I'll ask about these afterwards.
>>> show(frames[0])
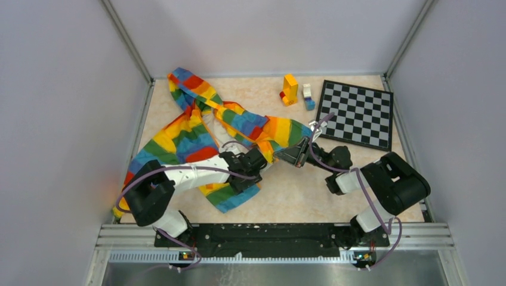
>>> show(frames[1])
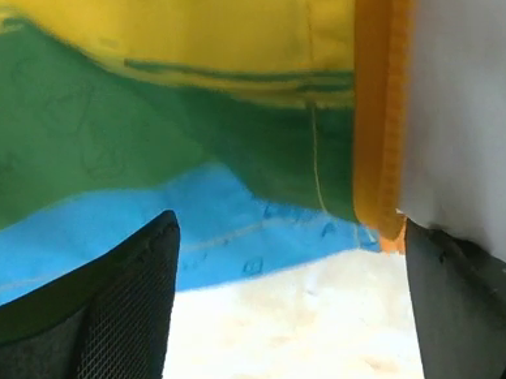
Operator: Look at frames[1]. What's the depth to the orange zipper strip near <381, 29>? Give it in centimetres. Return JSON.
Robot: {"value_cm": 13.3}
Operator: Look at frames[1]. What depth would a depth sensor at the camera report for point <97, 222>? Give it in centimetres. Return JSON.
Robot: {"value_cm": 16.8}
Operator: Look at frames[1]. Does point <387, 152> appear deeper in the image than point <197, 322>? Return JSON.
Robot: {"value": false}
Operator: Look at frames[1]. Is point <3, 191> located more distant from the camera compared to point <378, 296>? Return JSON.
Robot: {"value": false}
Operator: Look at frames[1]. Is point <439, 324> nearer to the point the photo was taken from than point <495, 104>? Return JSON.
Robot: {"value": true}
